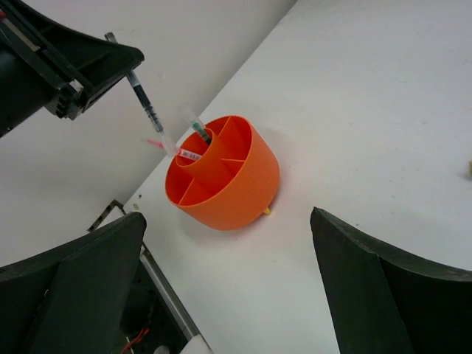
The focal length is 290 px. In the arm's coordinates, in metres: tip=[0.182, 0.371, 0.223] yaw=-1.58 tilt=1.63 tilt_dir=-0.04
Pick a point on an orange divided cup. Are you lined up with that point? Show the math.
Orange divided cup: at (237, 177)
Where the gripper would land, going straight down: (352, 323)
Gap right in the picture ≈ -0.061 m
Gap up in the picture ≈ 0.141 m
Picture right, in the arm's axes = (cos(yaw), sin(yaw)) = (cos(-1.58), sin(-1.58)) = (-0.009, -1.000)
Picture up, in the arm's axes = (-sin(yaw), cos(yaw)) = (1.000, -0.009)
Move = gap right × picture right + gap up × picture up = -0.061 × (-0.009, -1.000) + 0.141 × (1.000, -0.009) = (0.142, 0.060) m
New position = tip + move = (0.182, 0.371) + (0.142, 0.060) = (0.324, 0.431) m
Distance to move = √(0.142² + 0.060²) = 0.154 m
Lined up (within 0.02 m)? 0.154 ≥ 0.02, so no
